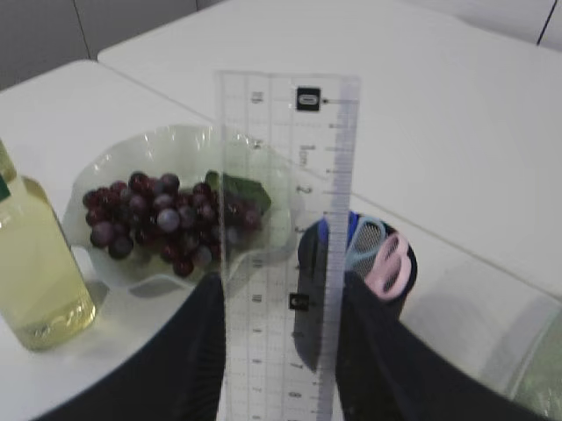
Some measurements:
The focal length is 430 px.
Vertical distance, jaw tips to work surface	23.9cm
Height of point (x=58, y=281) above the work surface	6.5cm
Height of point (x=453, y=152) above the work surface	0.0cm
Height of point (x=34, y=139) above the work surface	0.0cm
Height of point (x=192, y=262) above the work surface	3.2cm
